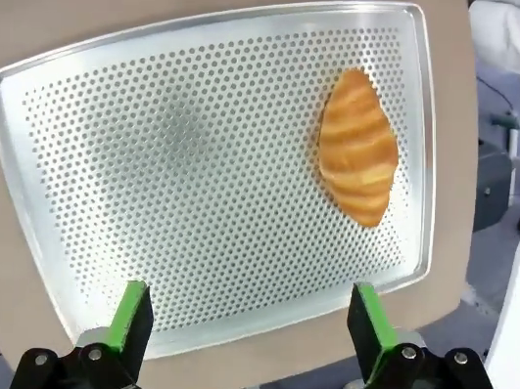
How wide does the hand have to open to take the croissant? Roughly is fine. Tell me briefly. The width of the croissant is 71 millimeters.
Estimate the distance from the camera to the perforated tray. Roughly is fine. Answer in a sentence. In this image, the depth of the perforated tray is roughly 299 millimeters.
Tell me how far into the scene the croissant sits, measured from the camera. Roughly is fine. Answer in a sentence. In this image, the depth of the croissant is roughly 279 millimeters.
